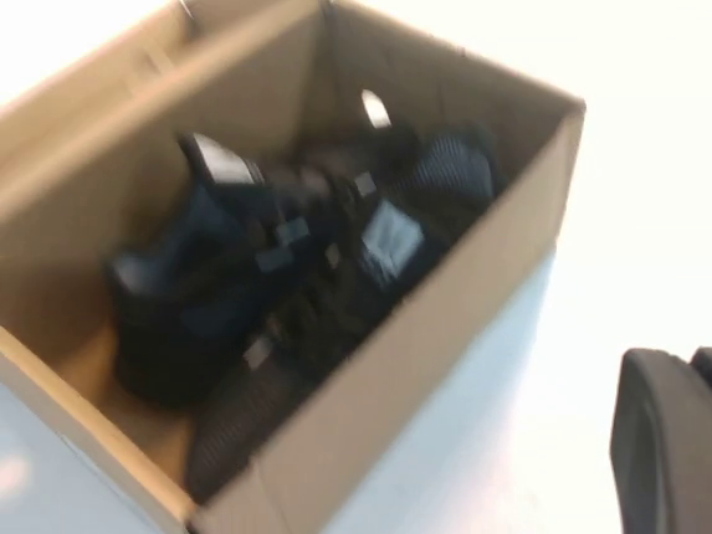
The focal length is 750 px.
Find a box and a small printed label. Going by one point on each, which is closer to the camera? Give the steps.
Box: pixel (261, 58), depth ≈ 50.4 cm
Small printed label: pixel (393, 235), depth ≈ 39.5 cm
Compare the depths: 39.5 < 50.4
Closer to the camera: small printed label
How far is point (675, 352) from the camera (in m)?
0.479
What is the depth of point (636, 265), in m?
0.526
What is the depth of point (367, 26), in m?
0.522
